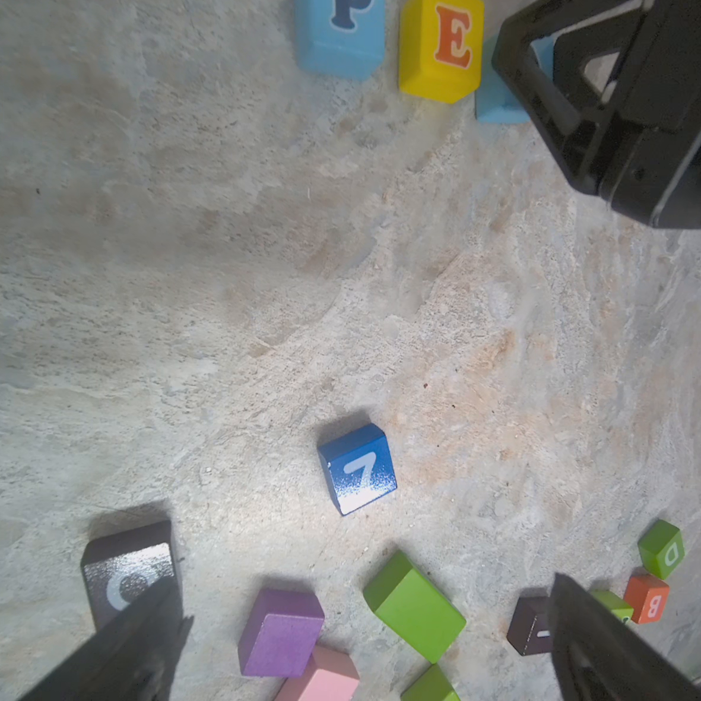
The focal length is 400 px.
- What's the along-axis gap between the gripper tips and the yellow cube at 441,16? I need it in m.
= 0.124
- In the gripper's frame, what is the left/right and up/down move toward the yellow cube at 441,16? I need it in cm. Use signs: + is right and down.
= [+2.7, -12.9]
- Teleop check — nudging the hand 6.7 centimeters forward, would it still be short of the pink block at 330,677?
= Nope
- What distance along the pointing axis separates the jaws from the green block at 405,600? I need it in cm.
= 6.7
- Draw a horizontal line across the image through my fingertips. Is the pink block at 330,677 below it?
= Yep
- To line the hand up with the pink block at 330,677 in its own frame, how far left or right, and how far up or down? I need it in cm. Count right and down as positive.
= [-1.8, +12.5]
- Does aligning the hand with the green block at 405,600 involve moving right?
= Yep
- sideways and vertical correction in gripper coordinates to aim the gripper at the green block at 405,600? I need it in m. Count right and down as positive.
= [+0.019, +0.104]
